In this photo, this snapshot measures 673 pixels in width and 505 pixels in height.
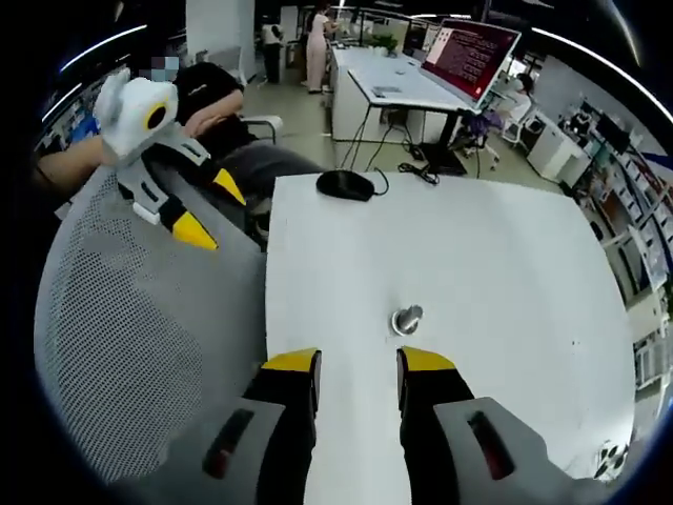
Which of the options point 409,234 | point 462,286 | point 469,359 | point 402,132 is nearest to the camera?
point 469,359

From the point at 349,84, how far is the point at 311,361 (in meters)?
2.033

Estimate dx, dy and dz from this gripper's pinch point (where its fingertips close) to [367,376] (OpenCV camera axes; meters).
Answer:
(0.011, 0.111, 0.126)

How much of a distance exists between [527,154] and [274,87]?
466.0cm

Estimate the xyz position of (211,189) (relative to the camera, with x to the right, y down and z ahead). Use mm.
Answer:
(-153, -65, 204)

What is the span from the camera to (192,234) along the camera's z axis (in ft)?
0.543

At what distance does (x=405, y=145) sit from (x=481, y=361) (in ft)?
7.387

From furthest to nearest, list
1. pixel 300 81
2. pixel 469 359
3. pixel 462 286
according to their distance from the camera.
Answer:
pixel 300 81, pixel 462 286, pixel 469 359

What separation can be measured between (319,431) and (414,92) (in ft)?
2.146

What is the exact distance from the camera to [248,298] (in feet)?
1.018

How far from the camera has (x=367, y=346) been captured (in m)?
0.276

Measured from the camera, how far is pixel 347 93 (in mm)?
1575

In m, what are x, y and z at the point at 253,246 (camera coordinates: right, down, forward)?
(-0.160, -0.004, 0.343)

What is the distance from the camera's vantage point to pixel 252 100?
2.712m

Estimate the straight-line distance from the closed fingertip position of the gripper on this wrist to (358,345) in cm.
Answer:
16.6

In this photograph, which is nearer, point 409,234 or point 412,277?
point 412,277

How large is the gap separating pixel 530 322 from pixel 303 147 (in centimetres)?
209.1

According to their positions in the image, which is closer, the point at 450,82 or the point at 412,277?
the point at 412,277

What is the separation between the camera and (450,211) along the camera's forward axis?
43.0 cm

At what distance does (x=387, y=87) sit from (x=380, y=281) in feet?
1.420

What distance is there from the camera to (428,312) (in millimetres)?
308

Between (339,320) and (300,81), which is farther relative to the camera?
(300,81)

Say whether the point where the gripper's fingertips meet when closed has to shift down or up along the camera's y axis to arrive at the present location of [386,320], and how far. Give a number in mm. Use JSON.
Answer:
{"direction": "down", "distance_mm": 46}

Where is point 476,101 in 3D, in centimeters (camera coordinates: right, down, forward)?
(28.4, -33.2, 35.4)

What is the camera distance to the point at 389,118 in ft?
7.256

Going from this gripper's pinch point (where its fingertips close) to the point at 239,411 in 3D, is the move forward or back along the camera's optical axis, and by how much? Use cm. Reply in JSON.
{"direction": "back", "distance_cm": 7.7}

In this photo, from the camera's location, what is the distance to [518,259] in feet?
1.243
